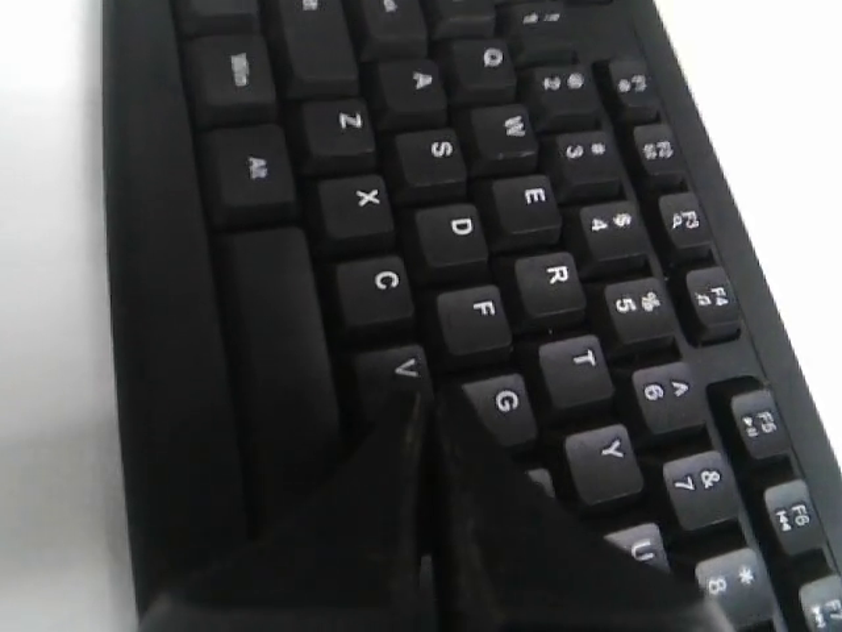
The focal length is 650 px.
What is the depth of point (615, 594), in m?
0.055
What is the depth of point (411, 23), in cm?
15.6
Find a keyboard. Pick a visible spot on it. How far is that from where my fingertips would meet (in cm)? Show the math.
Where the fingertips would meet: pixel (428, 471), depth: about 12.0 cm
Keyboard: pixel (375, 198), depth: about 13.9 cm
Forward = object depth - fingertip depth = 13.9 - 12.0 = 1.9 cm
Right of the fingertips: about -1.1 cm
Down from the fingertips: about -5.3 cm
Straight-line distance = sqrt(forward^2 + right^2 + down^2) = sqrt(1.9^2 + (-1.1)^2 + (-5.3)^2) = 5.7 cm
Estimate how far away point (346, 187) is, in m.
0.138
